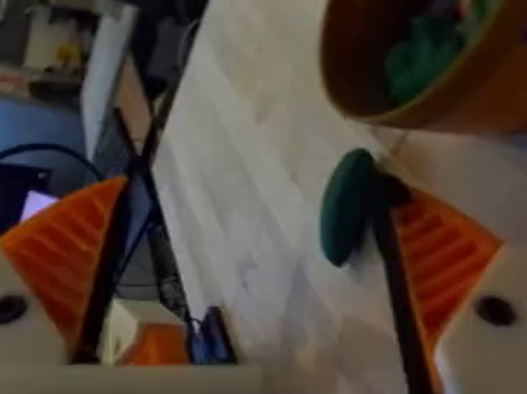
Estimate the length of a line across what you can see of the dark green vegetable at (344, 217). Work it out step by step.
True size: about 8.9 cm
Endpoints: (332, 263), (363, 149)
Size in the image = sqrt((363 - 332)^2 + (263 - 149)^2) = 118 px
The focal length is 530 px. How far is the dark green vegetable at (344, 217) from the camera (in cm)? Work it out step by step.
Distance = focal length * true size / size in the image = 530 * 8.9 / 118 = 40.0 cm
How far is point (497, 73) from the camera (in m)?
0.227
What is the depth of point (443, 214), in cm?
17.8
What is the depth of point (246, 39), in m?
0.696
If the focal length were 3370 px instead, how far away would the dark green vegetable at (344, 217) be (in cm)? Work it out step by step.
Distance = focal length * true size / size in the image = 3370 * 8.9 / 118 = 254.2 cm
